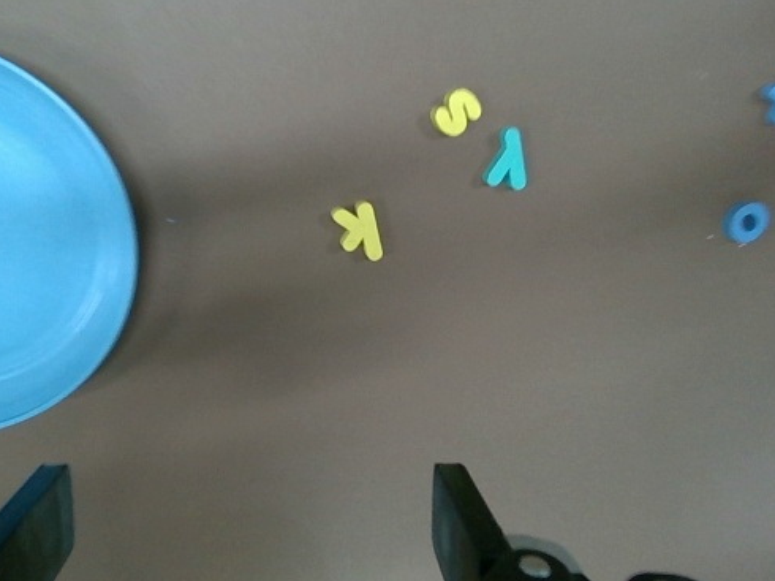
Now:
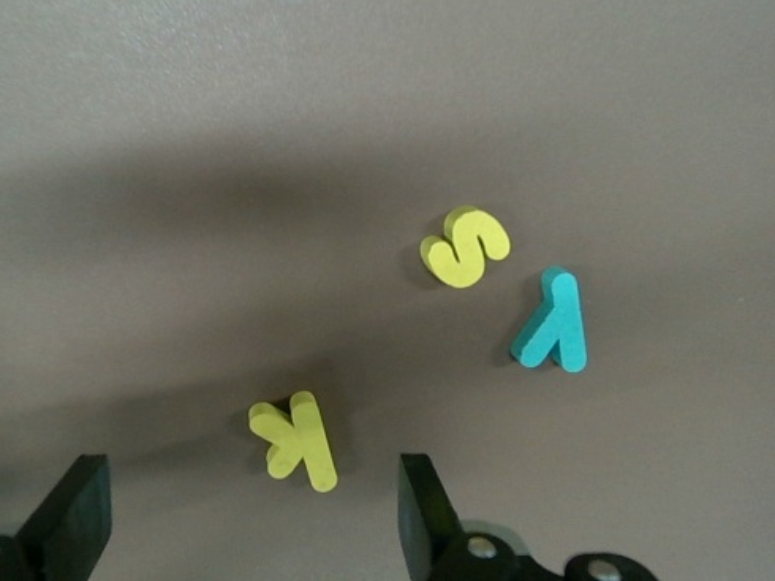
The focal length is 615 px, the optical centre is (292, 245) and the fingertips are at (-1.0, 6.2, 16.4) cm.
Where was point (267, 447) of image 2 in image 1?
[342, 231]
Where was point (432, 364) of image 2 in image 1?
[437, 184]
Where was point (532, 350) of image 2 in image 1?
[494, 175]
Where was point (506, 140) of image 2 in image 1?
[479, 48]
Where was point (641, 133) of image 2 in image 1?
[555, 45]
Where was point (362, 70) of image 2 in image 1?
[400, 9]
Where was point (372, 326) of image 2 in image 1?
[403, 160]
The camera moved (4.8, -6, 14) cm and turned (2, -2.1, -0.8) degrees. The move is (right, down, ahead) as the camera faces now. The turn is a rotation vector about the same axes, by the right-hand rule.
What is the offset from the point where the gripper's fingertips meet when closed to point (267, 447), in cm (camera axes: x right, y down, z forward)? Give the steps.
Match in image 1: (342, 231)
Lens distortion: small
With the camera's turn undone = (342, 231) rotated by (-2, 2.1, 0.8) degrees = (365, 253)
Disparity in y = 253 − 447 = -194 px
Pixels from centre = 253 − 245 = 8 px
Depth = (focal length × move down − pixels from centre × move ahead) / disparity = (615 × (-6) − 8 × 14) / (-194) = (-3690 − 112) / (-194) = -3802 / (-194) = 19.6 cm
Right of the camera = (x − centre x) × depth / focal length = (267 − 292) × 19.6 / 615 = -0.8 cm
Down from the camera = (y − centre y) × depth / focal length = (447 − 245) × 19.6 / 615 = 6.4 cm
From the fingertips = (right, down, depth) − fingertips = (-0.8, 6.4, 19.6) − (-1.0, 6.2, 16.4) = (0.2, 0.2, 3.2) cm
If I closed now, would that point be between the fingertips? no
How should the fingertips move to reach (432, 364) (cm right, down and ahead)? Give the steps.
Match in image 1: (437, 184)
Lens distortion: small
With the camera's turn undone = (437, 184) rotated by (-2, 2.1, 0.8) degrees = (461, 207)
Disparity in y = 207 − 364 = -157 px
Pixels from centre = 207 − 245 = -38 px
Depth = (focal length × move down − pixels from centre × move ahead) / disparity = (615 × (-6) − (-38) × 14) / (-157) = (-3690 − (-532)) / (-157) = -3158 / (-157) = 20.1 cm
Right of the camera = (x − centre x) × depth / focal length = (432 − 292) × 20.1 / 615 = 4.6 cm
Down from the camera = (y − centre y) × depth / focal length = (364 − 245) × 20.1 / 615 = 3.9 cm
From the fingertips = (right, down, depth) − fingertips = (4.6, 3.9, 20.1) − (-1.0, 6.2, 16.4) = (5.6, -2.3, 3.7) cm
If I closed now, would that point be between the fingertips? no
